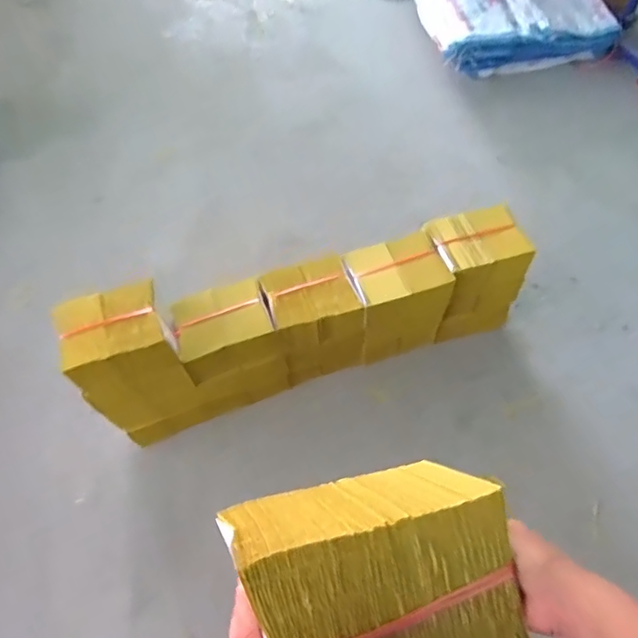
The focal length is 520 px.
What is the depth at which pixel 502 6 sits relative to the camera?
181.8 centimetres

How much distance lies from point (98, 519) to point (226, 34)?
1820 mm

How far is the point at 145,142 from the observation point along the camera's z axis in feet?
5.956

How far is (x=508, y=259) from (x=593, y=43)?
111.4 centimetres

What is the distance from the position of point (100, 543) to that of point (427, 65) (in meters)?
1.888

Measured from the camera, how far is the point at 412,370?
4.621 ft

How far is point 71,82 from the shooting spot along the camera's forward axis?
1.980 metres

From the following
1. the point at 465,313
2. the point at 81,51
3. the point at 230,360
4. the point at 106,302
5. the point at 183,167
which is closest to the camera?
the point at 106,302

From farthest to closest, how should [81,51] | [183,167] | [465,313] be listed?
[81,51], [183,167], [465,313]

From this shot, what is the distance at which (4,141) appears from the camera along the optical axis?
1833 millimetres

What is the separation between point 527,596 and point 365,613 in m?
0.141

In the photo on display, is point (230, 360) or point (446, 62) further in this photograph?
point (446, 62)

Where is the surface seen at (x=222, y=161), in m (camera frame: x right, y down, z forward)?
(-0.346, -0.565, 1.850)

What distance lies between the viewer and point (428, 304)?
1312 mm

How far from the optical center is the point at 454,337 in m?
1.368

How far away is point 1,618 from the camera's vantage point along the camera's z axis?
1154mm

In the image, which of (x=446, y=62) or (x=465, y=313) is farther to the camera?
(x=446, y=62)

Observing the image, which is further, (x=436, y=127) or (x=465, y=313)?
(x=436, y=127)

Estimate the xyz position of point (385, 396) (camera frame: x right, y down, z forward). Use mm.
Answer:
(184, 212, 1419)

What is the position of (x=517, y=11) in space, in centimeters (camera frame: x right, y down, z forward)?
(69.0, -107.1, 179.7)

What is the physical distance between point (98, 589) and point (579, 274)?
1739 millimetres

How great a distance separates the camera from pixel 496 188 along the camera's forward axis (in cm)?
192.6

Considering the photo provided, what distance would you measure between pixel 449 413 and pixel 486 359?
18.0 centimetres
